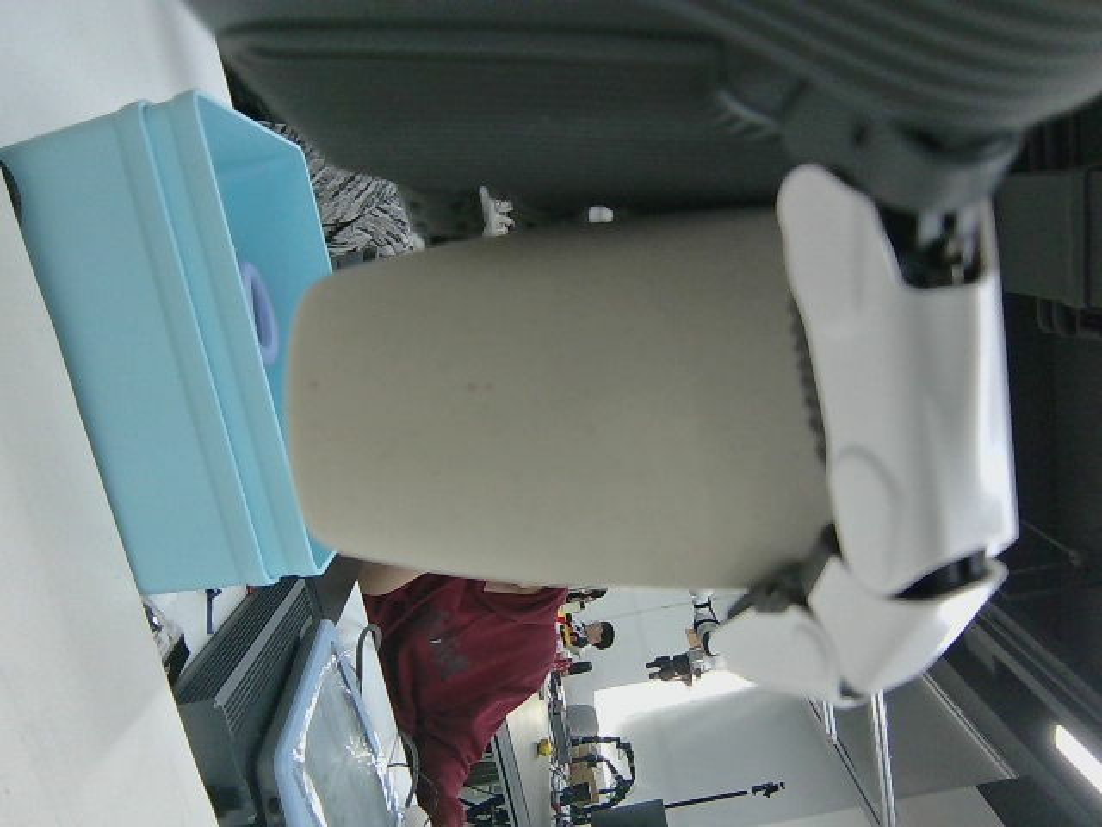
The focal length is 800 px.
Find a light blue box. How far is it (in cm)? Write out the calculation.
Position in the image: (174, 345)
Edges: (135, 104), (279, 577)
Apparent size = √((279 − 135)² + (577 − 104)²) = 494 px
Real size ≈ 31.2 cm
Depth = focal length × real size / apparent size = 800 × 31.2 / 494 = 50.5 cm
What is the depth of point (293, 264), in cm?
74.2
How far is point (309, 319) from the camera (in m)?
0.143
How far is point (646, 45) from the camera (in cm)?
8.5
